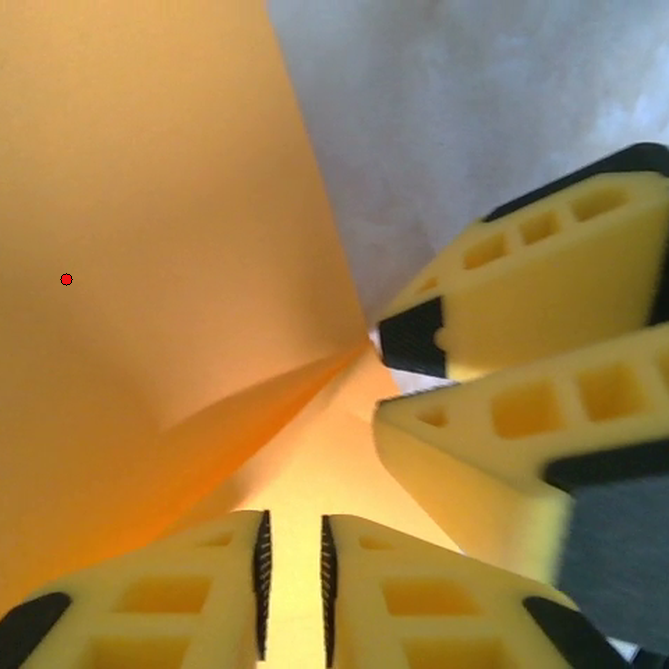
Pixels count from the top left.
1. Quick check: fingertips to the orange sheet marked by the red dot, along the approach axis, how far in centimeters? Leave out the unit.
1.8
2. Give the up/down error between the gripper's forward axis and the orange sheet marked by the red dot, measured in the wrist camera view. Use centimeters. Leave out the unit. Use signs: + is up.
+4.0
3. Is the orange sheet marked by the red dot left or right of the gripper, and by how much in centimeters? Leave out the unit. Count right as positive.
-4.0
